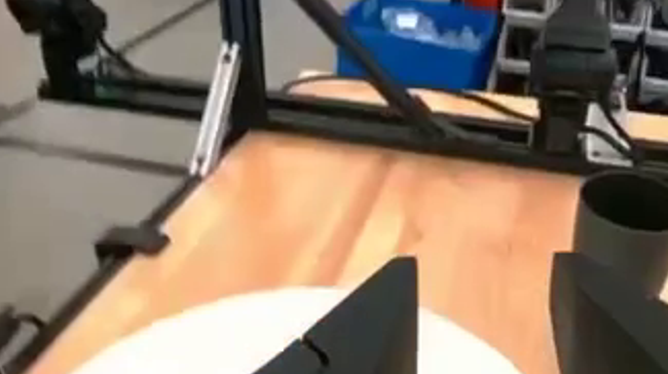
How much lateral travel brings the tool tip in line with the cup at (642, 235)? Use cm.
13.4 centimeters right

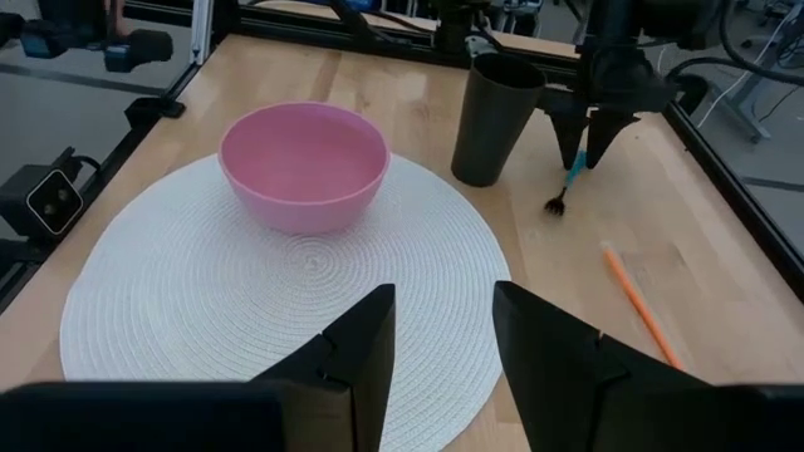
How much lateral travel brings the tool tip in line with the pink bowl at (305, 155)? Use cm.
11.3 centimeters left

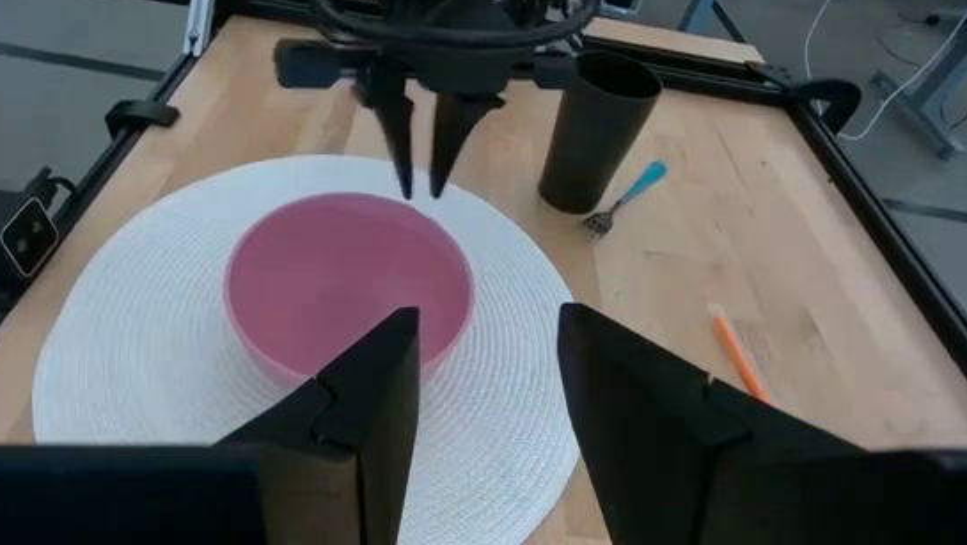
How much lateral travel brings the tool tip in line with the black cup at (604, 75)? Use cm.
13.7 centimeters right

